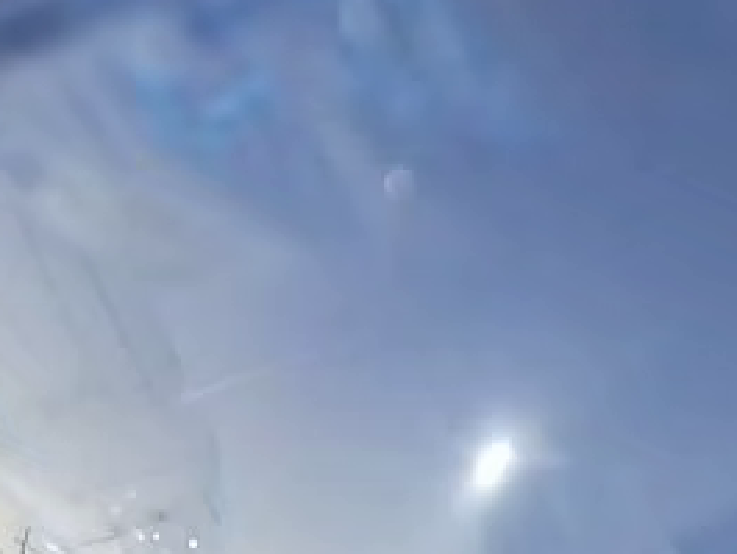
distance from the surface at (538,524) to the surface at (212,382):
44 millimetres
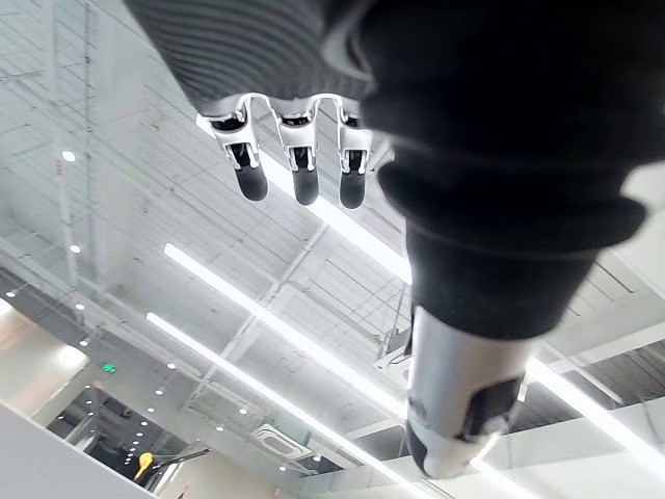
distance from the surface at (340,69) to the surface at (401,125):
16 millimetres
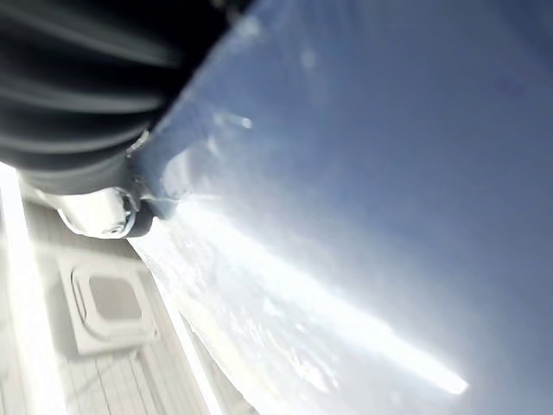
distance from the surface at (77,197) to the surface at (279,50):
90 millimetres
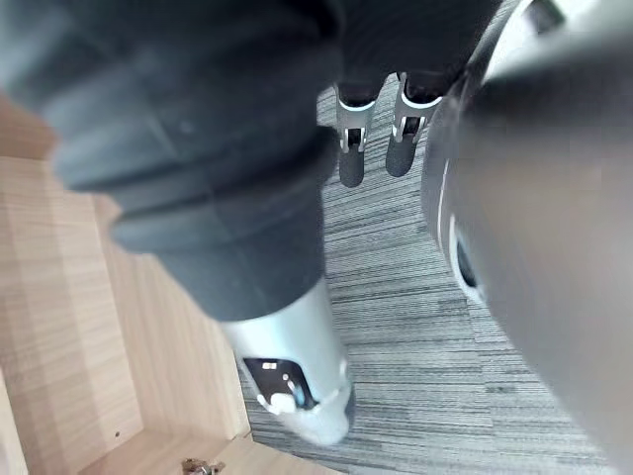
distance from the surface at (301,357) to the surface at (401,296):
581 millimetres
